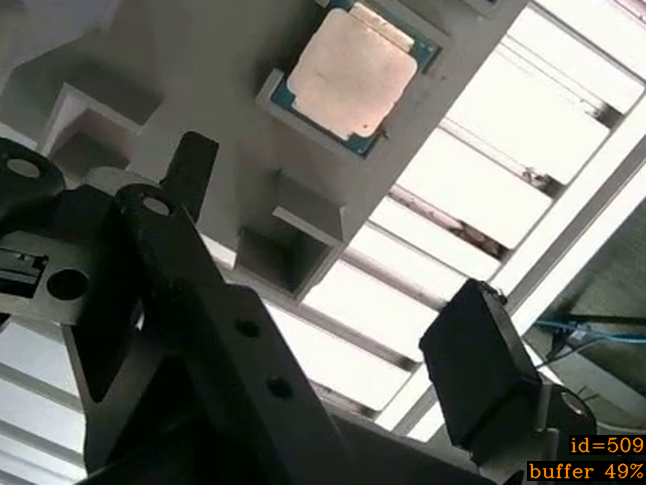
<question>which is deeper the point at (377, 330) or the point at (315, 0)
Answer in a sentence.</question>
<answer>Comparing the point at (377, 330) with the point at (315, 0), the object at greater depth is the point at (377, 330).</answer>
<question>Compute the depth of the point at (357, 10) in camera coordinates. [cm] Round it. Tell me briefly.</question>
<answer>The point at (357, 10) sits 25 cm from the camera.</answer>
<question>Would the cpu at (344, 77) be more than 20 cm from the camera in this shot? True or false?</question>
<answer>True</answer>
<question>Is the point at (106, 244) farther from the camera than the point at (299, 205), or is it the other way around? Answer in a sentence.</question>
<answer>Between the point at (106, 244) and the point at (299, 205), the greater distance from the camera belongs to the point at (299, 205).</answer>
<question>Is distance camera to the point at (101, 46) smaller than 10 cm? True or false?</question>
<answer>False</answer>
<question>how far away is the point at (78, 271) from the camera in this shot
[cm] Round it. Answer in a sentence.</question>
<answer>The point at (78, 271) lies at roughly 10 cm from the camera.</answer>
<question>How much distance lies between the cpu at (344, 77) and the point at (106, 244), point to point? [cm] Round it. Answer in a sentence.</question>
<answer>The point at (106, 244) lies at a distance from the cpu at (344, 77) of about 18 cm.</answer>
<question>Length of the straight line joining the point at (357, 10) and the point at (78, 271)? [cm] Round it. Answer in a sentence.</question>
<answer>The distance from the point at (357, 10) to the point at (78, 271) is 19 cm.</answer>
